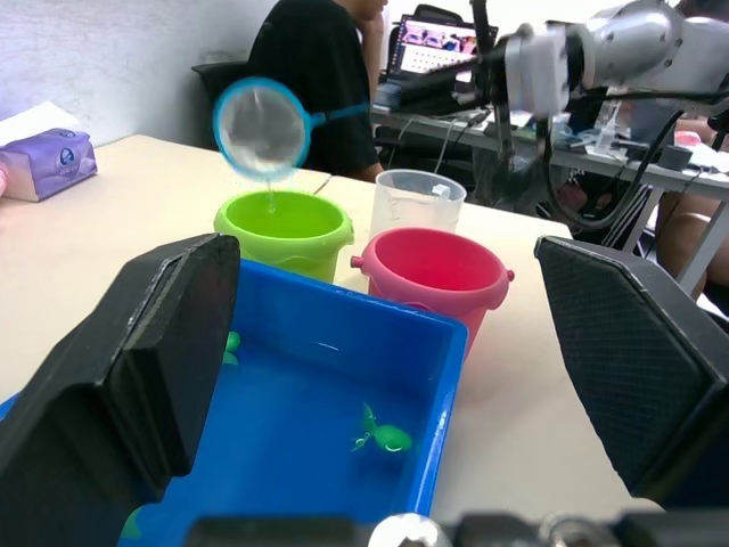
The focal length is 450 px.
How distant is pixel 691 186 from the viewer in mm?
1027

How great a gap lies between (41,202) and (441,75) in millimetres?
501

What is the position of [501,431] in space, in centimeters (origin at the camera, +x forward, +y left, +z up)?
(30.6, -9.6, -10.8)

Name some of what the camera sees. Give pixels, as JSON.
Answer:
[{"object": "clear cup", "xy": [418, 201]}]

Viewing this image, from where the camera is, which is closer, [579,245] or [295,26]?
[579,245]

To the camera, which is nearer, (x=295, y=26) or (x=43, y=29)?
(x=43, y=29)

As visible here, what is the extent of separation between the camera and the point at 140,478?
65 millimetres

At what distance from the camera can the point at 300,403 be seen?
292 millimetres

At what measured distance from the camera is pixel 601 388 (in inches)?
2.95

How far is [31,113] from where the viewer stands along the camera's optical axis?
579mm

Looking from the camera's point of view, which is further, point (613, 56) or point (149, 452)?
point (613, 56)

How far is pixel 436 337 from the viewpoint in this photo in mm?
287

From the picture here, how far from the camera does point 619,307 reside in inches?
2.76

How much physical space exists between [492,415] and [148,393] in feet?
0.982

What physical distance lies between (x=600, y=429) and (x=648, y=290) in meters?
0.026

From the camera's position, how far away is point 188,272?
6.9cm

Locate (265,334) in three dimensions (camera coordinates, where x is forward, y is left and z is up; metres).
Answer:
(0.329, 0.071, -0.044)

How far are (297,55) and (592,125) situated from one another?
84.9cm
